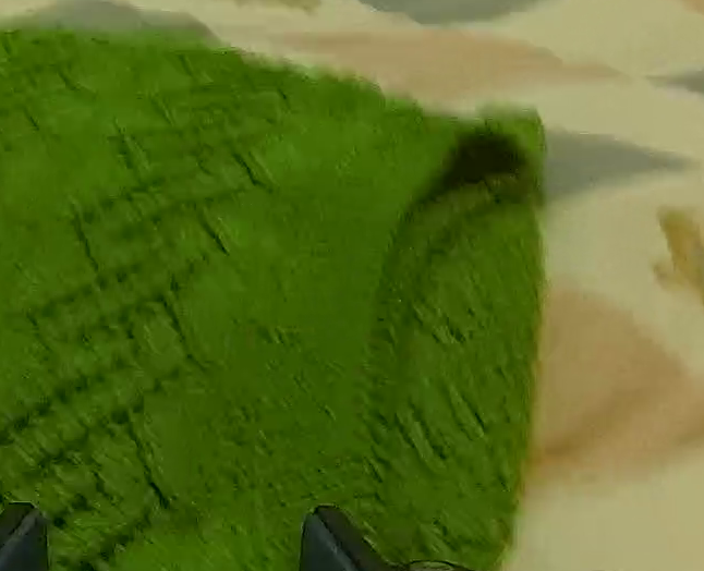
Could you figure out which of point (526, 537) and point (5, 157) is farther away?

point (5, 157)

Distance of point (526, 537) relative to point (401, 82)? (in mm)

279

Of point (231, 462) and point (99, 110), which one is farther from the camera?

point (99, 110)

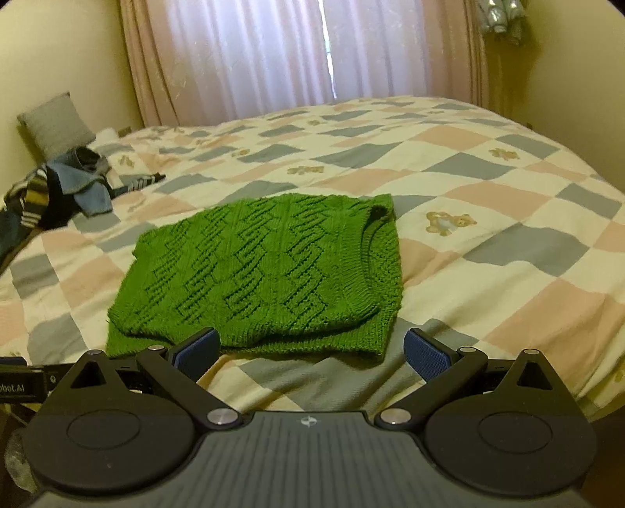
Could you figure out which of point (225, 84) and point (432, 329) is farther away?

point (225, 84)

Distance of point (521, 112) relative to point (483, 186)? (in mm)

1970

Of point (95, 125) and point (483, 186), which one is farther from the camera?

point (95, 125)

